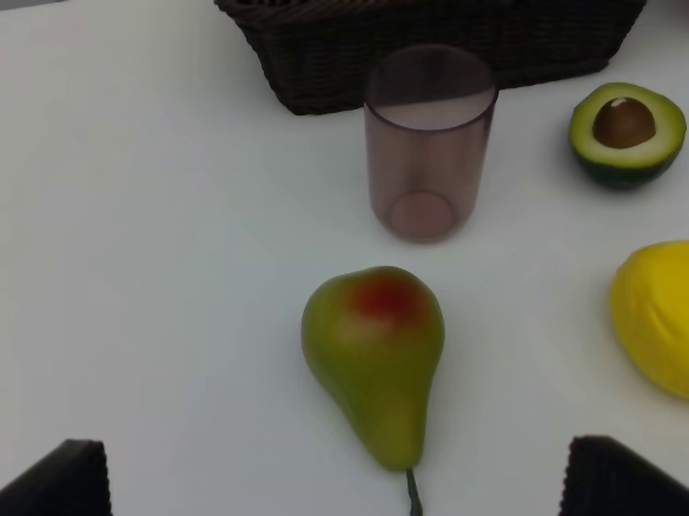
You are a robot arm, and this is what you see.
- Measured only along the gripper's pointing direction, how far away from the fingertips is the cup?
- 29.9 centimetres.
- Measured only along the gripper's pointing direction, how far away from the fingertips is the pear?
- 19.7 centimetres.
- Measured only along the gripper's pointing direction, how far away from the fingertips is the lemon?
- 21.5 centimetres.
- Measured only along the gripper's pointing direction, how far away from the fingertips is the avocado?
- 31.6 centimetres.
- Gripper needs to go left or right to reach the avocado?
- Right.
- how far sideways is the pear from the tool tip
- 2.3 centimetres to the right.
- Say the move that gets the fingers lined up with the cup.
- 6.0 centimetres to the right, then 1.9 centimetres up.
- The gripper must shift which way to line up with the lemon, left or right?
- Right.
